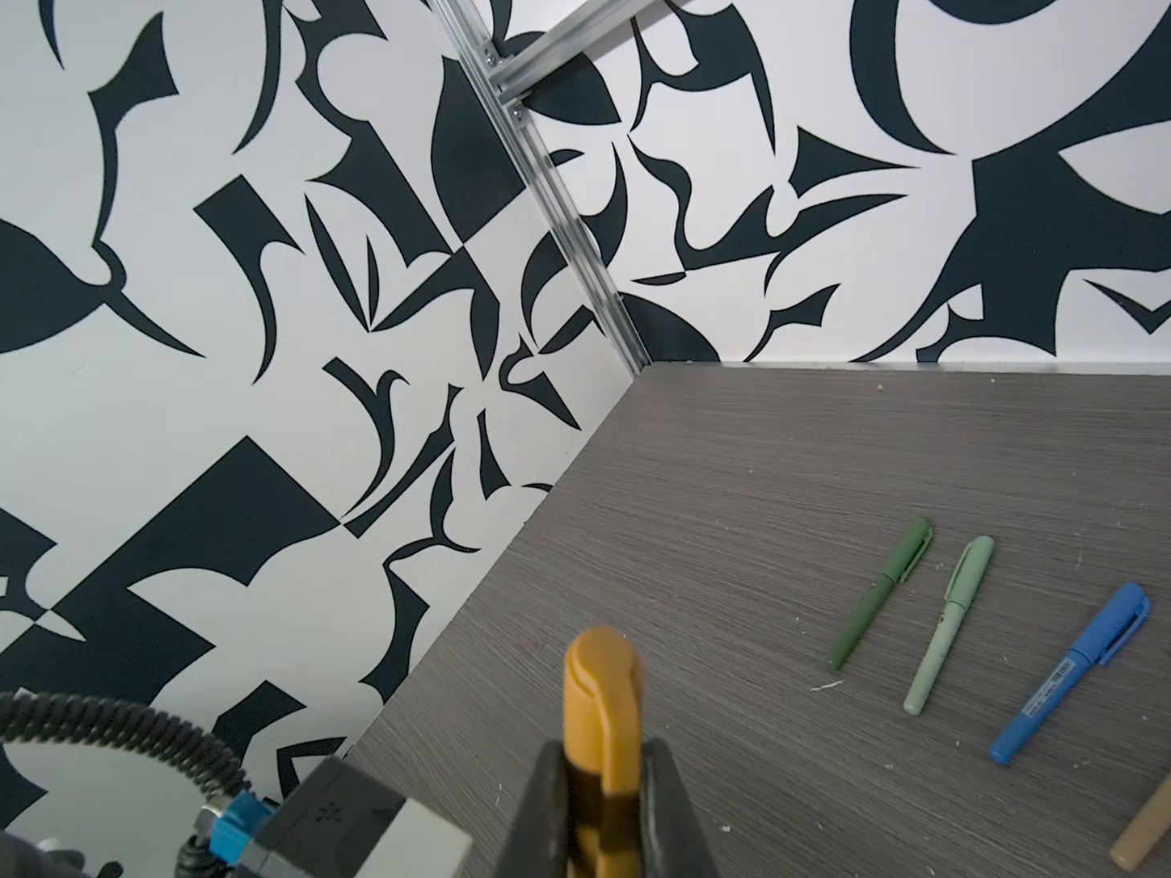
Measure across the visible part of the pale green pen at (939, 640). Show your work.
Physical size ≈ 13.7 cm
Opposite edges: (909, 713), (984, 535)
Size in pixels = sqrt((984 - 909)^2 + (713 - 535)^2) = 193 px
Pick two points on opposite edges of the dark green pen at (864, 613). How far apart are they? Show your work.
Physical size ≈ 13.5 cm
Opposite edges: (829, 664), (928, 522)
Size in pixels = sqrt((928 - 829)^2 + (664 - 522)^2) = 173 px
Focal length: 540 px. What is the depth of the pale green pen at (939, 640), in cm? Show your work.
Depth = focal length * physical size / size in pixels = 540 * 13.7 / 193 = 38.3 cm
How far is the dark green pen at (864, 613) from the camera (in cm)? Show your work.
Depth = focal length * physical size / size in pixels = 540 * 13.5 / 173 = 42.1 cm
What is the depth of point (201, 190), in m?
0.52
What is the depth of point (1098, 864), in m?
0.28
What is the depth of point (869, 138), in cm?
48.4
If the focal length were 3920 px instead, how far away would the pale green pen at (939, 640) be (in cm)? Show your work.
Depth = focal length * physical size / size in pixels = 3920 * 13.7 / 193 = 278.3 cm
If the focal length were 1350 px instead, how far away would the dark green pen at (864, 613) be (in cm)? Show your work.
Depth = focal length * physical size / size in pixels = 1350 * 13.5 / 173 = 105.3 cm
